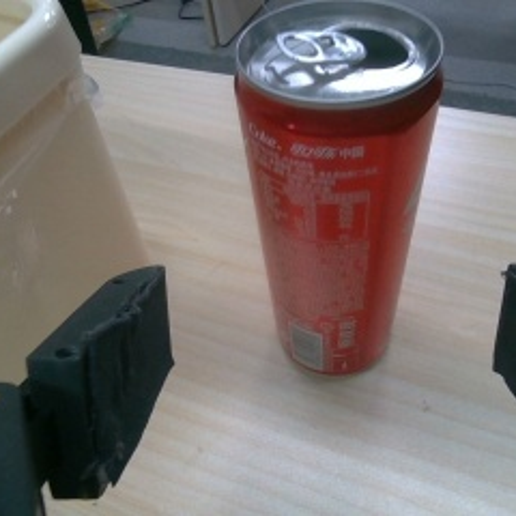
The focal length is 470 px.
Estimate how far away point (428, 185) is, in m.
0.295
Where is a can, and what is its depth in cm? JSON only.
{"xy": [338, 59], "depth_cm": 11.9}
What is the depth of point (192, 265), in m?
0.267
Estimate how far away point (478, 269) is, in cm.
25.3
